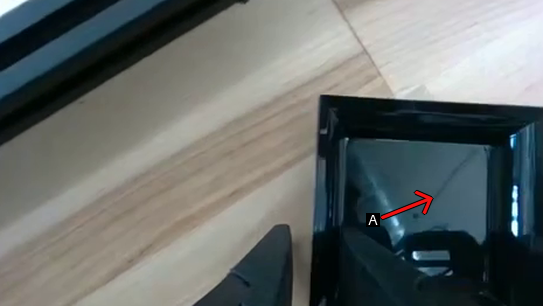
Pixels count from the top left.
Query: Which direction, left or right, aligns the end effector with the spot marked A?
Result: right
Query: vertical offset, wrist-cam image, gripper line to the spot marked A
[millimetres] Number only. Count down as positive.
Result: -13
